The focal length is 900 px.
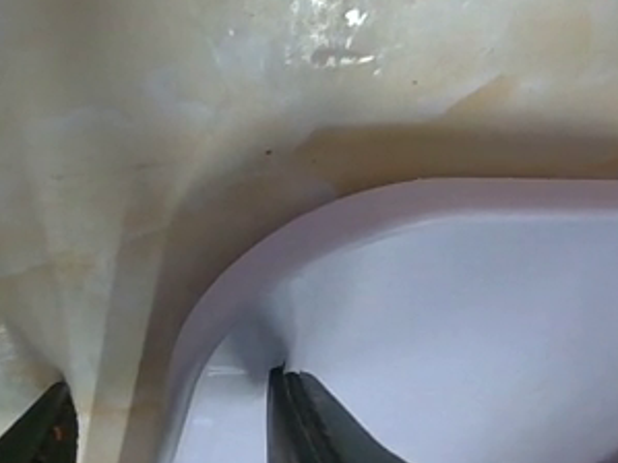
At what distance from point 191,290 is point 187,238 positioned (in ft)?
0.036

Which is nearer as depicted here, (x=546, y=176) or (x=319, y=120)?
(x=319, y=120)

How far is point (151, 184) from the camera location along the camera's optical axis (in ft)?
0.397

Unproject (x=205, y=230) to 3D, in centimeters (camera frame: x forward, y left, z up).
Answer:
(12.9, 1.5, 0.0)

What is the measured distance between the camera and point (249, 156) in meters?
0.123

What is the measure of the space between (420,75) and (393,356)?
0.185 feet

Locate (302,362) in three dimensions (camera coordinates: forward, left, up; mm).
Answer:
(153, 2, -22)

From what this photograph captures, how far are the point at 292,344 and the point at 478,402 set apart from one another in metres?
0.048

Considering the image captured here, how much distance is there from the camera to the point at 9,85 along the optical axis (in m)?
0.104

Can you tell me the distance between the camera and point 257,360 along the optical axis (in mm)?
149

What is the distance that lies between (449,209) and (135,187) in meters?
0.045

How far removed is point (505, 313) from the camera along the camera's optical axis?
16.0 centimetres

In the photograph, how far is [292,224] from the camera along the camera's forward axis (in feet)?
0.429

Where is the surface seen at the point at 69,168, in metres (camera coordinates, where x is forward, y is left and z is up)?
(0.115, 0.032, 0.008)

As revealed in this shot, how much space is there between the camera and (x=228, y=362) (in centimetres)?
14.7

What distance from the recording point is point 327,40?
0.376 feet

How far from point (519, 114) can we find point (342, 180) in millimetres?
27

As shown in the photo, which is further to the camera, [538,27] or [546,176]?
[546,176]

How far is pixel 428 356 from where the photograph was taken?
16.3 centimetres

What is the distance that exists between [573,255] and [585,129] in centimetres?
2.4
